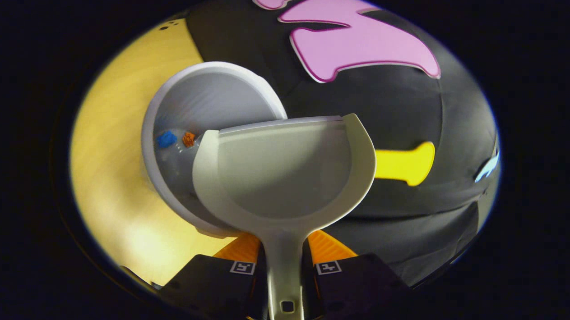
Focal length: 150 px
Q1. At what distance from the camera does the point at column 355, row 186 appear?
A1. That's 5.4 in.

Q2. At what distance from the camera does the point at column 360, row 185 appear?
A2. That's 5.1 in.

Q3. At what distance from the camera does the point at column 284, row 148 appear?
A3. That's 6.6 in.

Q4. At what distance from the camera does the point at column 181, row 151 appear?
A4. That's 8.2 in.

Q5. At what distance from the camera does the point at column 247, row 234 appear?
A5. That's 4.4 in.

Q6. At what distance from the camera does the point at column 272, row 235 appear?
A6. That's 4.0 in.

